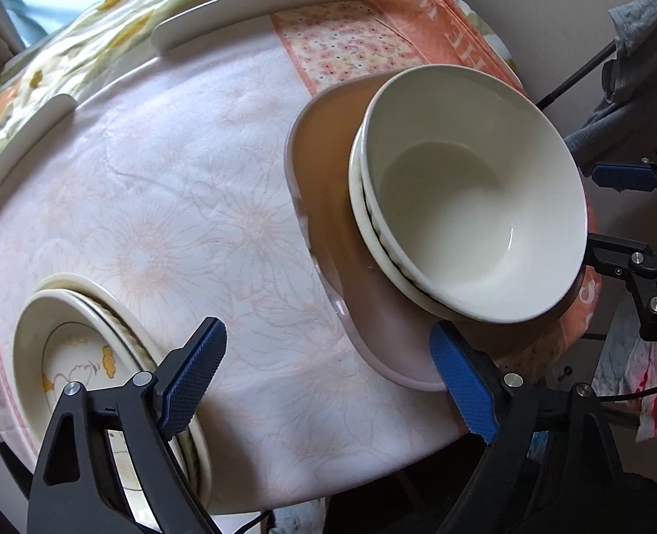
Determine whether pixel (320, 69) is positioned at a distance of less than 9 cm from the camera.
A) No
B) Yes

A

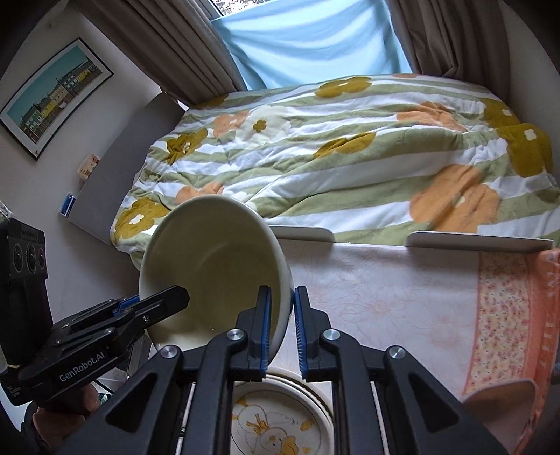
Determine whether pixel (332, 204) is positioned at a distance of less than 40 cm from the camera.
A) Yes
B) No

B

